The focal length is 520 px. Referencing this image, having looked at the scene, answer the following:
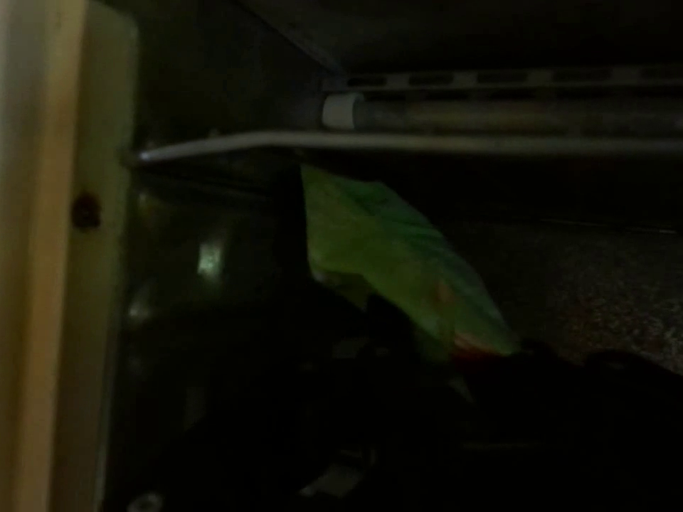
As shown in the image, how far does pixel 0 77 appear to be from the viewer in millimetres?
78

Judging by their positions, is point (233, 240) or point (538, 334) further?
point (538, 334)

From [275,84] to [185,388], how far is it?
0.275ft

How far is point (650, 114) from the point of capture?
13.3 centimetres

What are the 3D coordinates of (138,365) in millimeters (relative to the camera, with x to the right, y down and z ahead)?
(-43, 23, 109)

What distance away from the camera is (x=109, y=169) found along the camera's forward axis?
3.77 inches

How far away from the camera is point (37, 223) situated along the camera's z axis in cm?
8.6

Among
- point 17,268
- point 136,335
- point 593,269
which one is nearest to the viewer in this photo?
point 17,268

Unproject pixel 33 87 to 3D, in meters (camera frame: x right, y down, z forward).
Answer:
(-0.049, -0.027, 0.082)

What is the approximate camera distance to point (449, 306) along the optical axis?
0.140 metres

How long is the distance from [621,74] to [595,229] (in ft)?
0.405

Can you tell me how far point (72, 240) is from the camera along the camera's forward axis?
0.297ft

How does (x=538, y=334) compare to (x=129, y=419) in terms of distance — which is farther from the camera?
(x=538, y=334)

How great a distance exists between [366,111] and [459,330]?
0.238 ft

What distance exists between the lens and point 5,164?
8.0cm

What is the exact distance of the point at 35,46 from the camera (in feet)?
0.267

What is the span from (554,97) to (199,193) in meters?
0.099

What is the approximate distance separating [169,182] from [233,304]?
0.041m

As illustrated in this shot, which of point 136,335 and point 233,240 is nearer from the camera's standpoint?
point 136,335

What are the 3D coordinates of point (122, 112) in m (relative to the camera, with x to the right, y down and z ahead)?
(-0.041, -0.027, 0.097)

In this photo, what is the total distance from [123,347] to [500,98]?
0.390ft

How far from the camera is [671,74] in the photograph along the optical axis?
0.439 ft

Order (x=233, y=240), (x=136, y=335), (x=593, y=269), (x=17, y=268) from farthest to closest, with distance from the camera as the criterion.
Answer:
1. (x=593, y=269)
2. (x=233, y=240)
3. (x=136, y=335)
4. (x=17, y=268)
